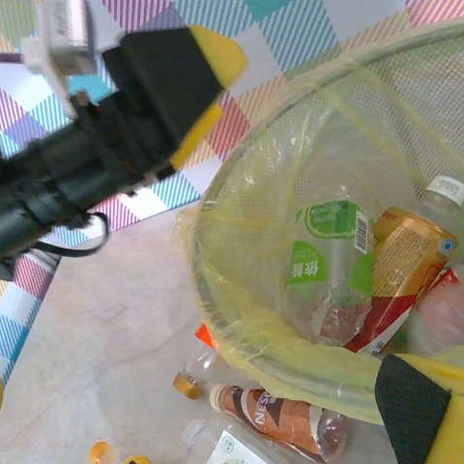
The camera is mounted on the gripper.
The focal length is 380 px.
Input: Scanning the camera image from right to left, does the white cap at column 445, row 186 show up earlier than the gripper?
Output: yes
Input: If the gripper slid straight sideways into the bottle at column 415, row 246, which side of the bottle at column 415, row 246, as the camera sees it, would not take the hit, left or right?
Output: right
